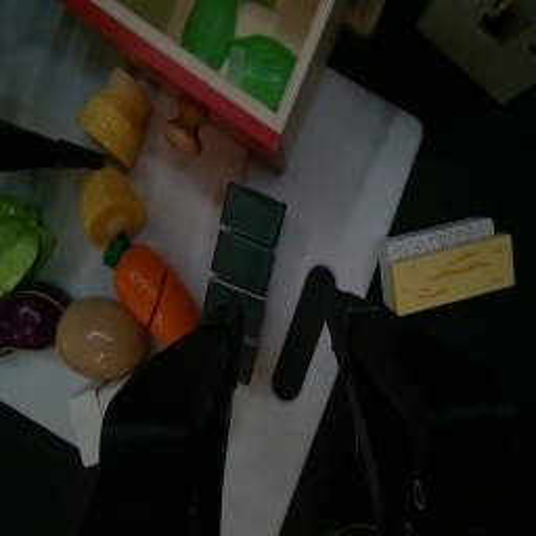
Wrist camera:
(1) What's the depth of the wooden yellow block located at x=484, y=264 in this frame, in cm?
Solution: roughly 20.7 centimeters
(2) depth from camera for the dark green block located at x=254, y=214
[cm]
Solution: roughly 20.4 centimeters
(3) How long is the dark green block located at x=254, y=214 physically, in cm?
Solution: roughly 3.5 centimeters
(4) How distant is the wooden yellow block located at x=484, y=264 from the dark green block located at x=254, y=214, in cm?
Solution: roughly 14.8 centimeters
